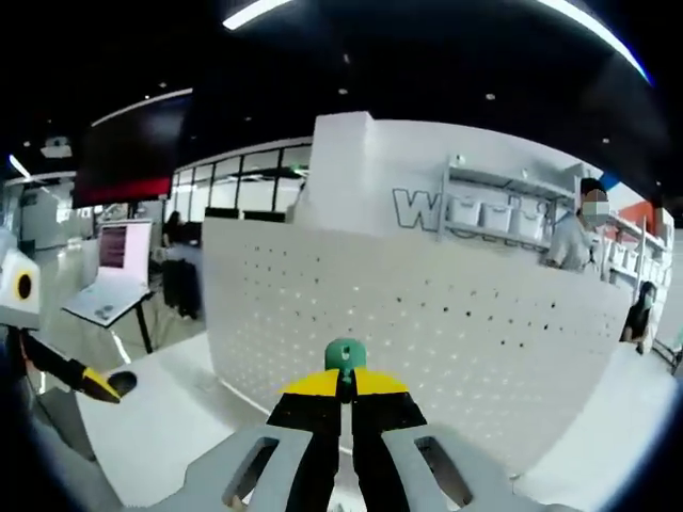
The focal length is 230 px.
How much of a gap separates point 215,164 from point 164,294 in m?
3.722

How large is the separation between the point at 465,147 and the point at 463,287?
277.7cm

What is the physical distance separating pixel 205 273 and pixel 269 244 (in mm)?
191

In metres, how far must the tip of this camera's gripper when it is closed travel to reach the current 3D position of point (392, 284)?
0.123

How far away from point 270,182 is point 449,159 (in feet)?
10.424

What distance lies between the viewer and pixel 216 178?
441.8cm

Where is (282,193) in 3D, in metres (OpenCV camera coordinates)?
(-1.126, -1.258, 3.784)

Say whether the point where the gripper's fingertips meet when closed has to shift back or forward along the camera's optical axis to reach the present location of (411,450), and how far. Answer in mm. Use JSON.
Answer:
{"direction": "back", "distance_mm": 83}

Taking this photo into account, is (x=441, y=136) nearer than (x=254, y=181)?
Yes

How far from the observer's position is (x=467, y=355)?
0.213m

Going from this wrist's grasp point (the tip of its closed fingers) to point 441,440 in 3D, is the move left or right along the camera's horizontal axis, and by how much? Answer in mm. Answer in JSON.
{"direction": "right", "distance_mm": 16}

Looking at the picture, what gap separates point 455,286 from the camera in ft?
0.697

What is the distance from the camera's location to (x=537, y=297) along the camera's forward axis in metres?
0.175

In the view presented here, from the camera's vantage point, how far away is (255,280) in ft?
1.047

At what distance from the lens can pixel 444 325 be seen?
0.221 metres

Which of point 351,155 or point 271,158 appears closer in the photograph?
point 351,155

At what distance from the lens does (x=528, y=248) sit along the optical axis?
6.761 feet

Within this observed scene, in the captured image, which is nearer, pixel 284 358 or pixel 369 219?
pixel 284 358

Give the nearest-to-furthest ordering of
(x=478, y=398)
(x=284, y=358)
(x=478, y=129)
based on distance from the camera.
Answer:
(x=478, y=398) < (x=284, y=358) < (x=478, y=129)

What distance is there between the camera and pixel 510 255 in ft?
7.118

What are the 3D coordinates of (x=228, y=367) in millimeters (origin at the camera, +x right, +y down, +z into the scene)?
(-245, 217, 395)

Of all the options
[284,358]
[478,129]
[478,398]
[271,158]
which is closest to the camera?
[478,398]

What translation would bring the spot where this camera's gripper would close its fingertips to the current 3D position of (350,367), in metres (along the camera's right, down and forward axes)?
(-0.009, 0.002, -0.011)

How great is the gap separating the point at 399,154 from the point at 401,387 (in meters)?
2.904

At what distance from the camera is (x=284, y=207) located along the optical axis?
12.480ft

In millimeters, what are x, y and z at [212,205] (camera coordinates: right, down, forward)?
(-3126, -1389, 4550)

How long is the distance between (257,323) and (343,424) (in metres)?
0.211
